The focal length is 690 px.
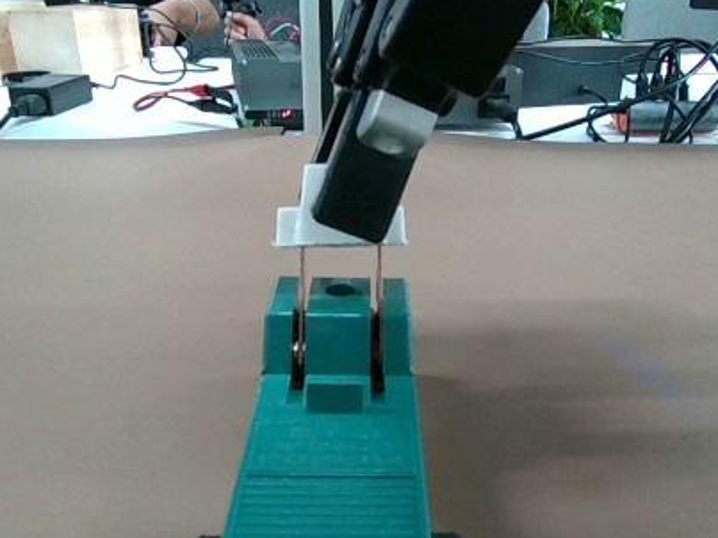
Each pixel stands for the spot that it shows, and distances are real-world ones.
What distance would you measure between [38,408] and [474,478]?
0.14 m

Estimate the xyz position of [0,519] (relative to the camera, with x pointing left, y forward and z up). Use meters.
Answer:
(0.095, 0.181, -0.067)

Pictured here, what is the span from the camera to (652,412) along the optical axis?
225 millimetres

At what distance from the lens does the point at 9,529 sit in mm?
177

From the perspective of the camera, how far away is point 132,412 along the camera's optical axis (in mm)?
227

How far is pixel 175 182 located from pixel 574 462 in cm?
36.0

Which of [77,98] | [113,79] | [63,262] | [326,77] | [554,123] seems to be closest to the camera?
[63,262]

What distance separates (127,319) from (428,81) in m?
0.18

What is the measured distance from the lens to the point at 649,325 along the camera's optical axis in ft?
0.93

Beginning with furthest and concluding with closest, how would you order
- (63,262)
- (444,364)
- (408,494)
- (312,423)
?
(63,262), (444,364), (312,423), (408,494)

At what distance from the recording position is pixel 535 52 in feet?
2.63

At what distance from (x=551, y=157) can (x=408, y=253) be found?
0.24 metres

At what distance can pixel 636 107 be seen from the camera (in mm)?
664

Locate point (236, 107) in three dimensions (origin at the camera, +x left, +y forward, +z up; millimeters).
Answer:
(122, 703, 160)

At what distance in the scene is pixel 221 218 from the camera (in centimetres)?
41.3

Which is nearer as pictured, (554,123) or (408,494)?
(408,494)

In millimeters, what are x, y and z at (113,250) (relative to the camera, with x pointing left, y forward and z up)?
(129, 367, 9)

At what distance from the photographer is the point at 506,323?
0.936 feet

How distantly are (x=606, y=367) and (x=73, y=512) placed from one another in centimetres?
18.5

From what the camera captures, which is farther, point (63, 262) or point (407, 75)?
point (63, 262)

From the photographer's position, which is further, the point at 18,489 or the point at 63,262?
the point at 63,262

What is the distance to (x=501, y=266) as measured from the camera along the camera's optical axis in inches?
13.55

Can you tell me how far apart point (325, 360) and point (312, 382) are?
0.01 metres
